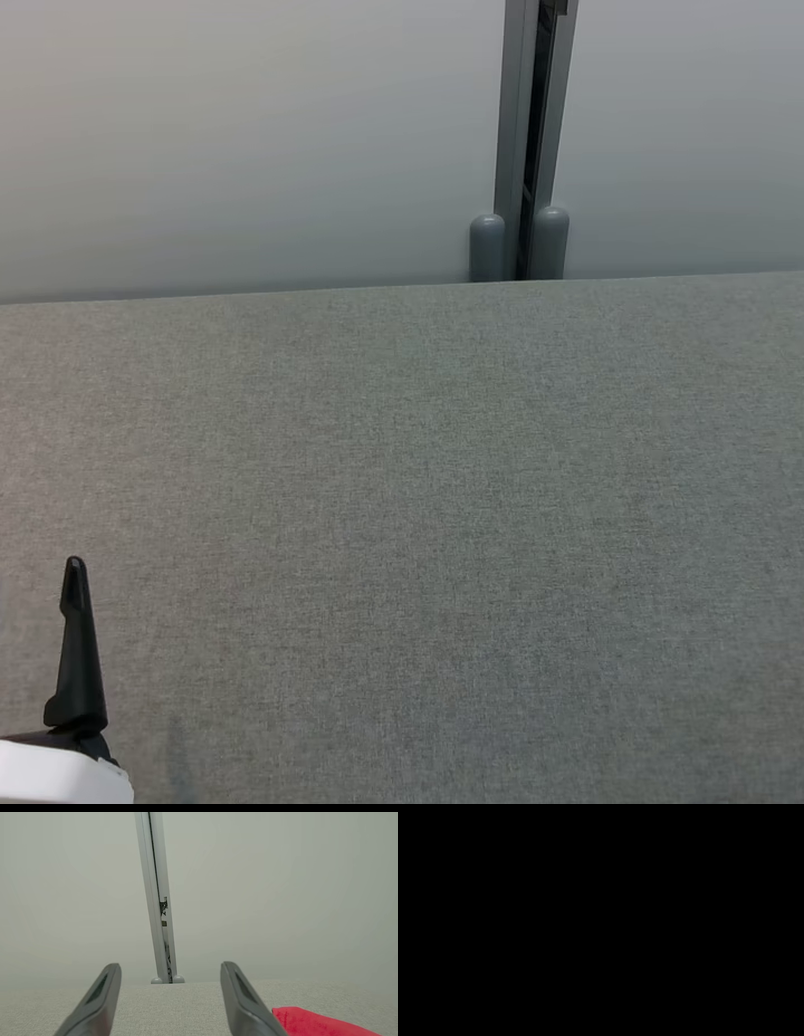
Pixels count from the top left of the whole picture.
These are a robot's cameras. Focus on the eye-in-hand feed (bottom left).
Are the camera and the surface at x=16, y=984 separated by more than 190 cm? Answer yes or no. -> No
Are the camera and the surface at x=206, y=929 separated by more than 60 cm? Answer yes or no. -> Yes
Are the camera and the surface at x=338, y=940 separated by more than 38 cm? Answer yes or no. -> Yes
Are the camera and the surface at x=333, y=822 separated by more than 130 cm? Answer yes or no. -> No
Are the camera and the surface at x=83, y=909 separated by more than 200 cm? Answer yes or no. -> No
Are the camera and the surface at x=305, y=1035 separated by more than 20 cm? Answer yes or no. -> Yes
